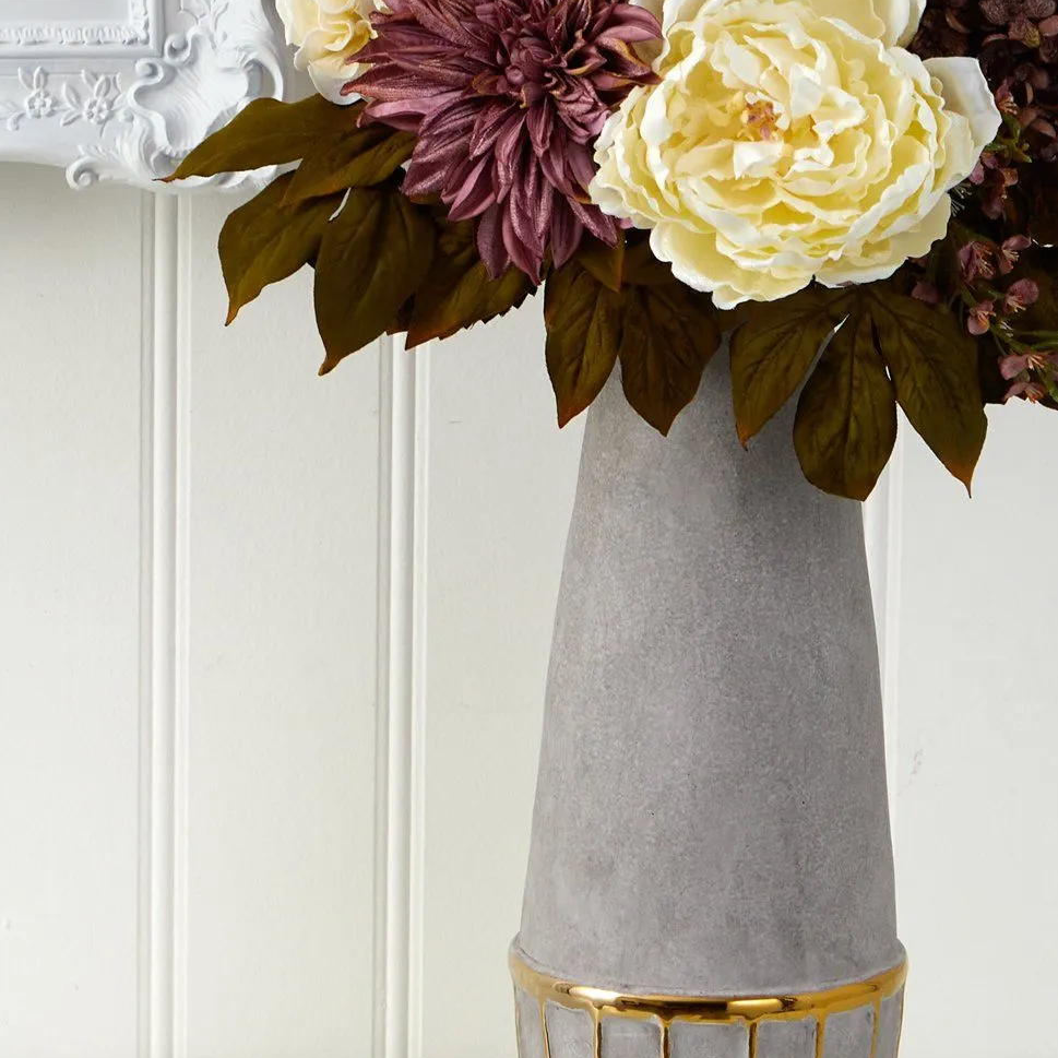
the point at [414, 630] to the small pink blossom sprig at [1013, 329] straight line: 37.9 cm
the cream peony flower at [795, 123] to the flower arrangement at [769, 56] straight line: 2.3 cm
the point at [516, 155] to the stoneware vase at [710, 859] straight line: 25.2 cm
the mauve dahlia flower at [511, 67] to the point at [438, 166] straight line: 4.1 cm
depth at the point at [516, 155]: 101.8 cm
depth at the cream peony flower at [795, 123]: 97.7 cm
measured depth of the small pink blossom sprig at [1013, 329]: 103.4 cm
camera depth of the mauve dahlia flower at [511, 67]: 101.5 cm
